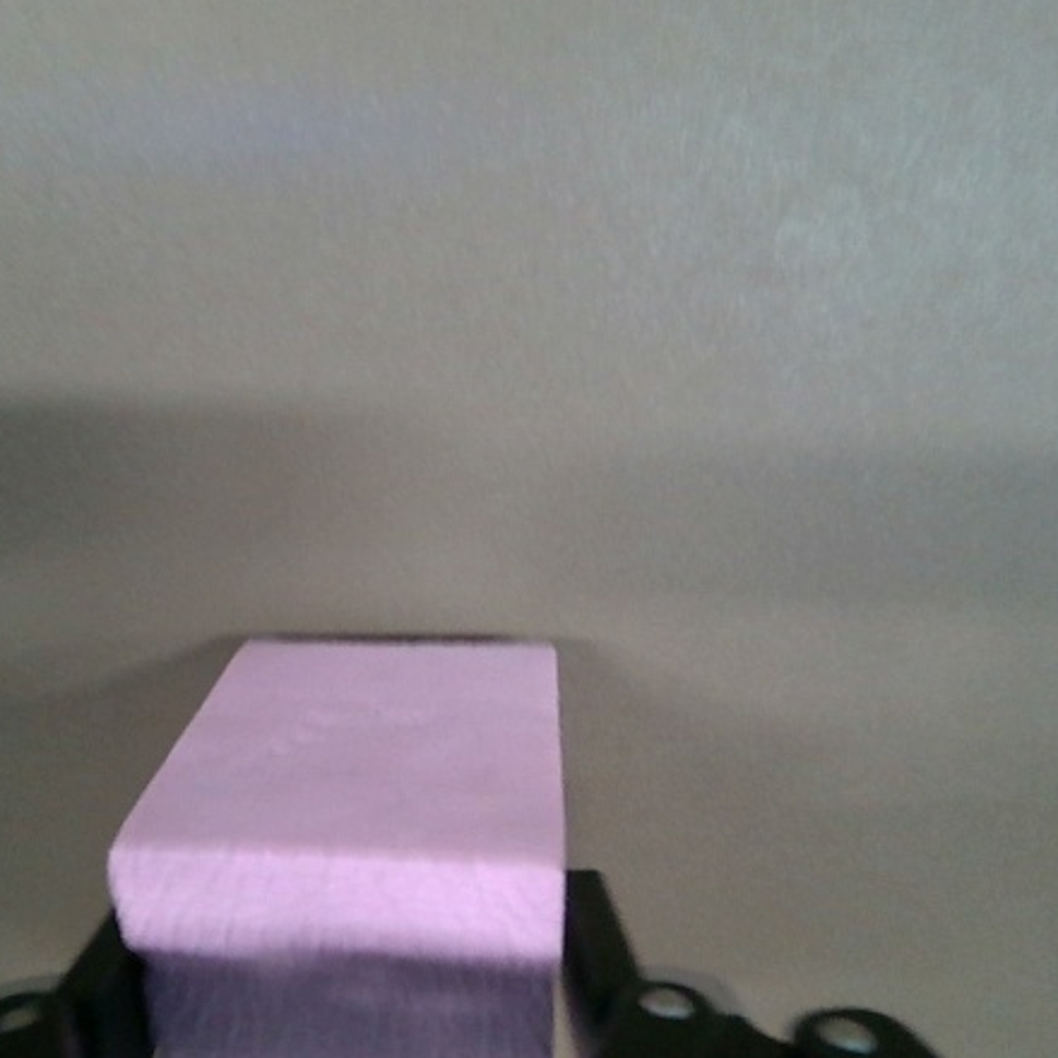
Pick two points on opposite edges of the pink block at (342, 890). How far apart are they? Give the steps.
Actual size ~ 5.7 cm
Opposite edges: (114, 890), (561, 890)
Size in the image = 561 - 114 = 447 px
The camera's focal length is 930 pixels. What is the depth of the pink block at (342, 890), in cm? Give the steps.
Distance = focal length * actual size / size in the image = 930 * 5.7 / 447 = 11.9 cm
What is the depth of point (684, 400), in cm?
17.5
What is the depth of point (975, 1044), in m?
0.209
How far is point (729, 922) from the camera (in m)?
0.202
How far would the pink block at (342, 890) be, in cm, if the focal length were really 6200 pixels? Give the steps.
Distance = focal length * actual size / size in the image = 6200 * 5.7 / 447 = 79.1 cm
